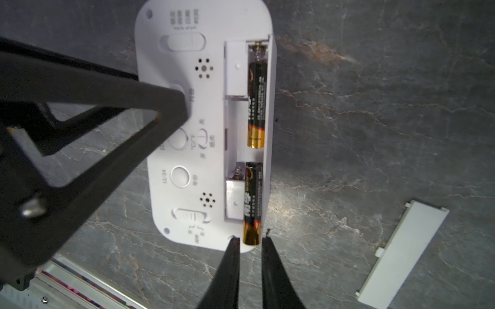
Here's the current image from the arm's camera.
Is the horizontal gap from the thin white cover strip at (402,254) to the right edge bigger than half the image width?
no
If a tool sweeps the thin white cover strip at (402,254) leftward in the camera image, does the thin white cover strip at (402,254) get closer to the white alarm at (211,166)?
yes
